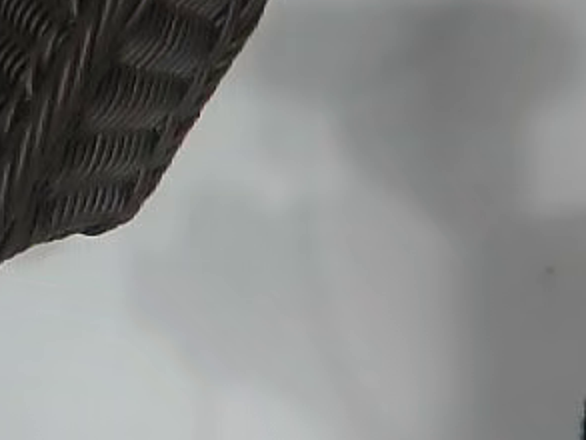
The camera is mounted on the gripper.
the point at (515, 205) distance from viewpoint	282 mm
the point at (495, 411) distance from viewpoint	282 mm
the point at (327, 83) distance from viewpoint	317 mm
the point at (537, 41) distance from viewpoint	283 mm
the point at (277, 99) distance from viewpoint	326 mm
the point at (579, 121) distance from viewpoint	275 mm
